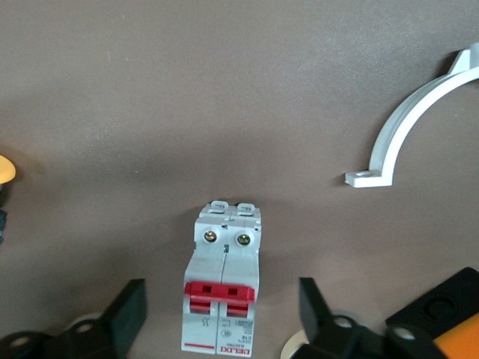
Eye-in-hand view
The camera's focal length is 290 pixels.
### If this photo were flipped horizontally, would the white arc clamp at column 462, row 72 appear on the right or left side of the gripper?
left

### To get the white arc clamp out of the picture by the shortest sideways route, do I slide it right or left?
right

